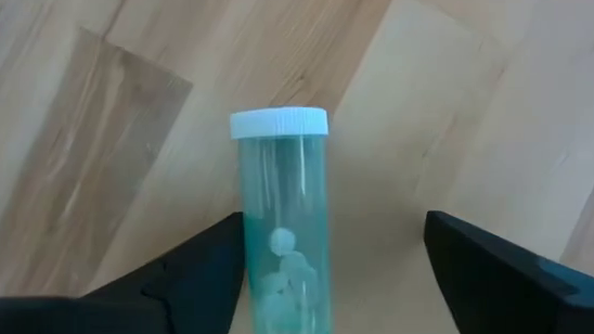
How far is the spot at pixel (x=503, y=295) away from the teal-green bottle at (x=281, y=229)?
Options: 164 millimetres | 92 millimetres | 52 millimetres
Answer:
52 millimetres
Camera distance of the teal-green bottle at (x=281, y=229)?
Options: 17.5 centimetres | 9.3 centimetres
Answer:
9.3 centimetres
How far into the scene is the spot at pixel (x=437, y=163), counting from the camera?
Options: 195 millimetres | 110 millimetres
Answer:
110 millimetres
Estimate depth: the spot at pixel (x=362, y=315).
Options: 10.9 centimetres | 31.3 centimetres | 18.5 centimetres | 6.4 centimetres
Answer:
10.9 centimetres
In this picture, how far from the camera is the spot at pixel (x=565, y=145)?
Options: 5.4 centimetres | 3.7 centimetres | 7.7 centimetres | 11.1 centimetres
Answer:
11.1 centimetres
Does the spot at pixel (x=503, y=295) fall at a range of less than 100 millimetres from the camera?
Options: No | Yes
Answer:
Yes
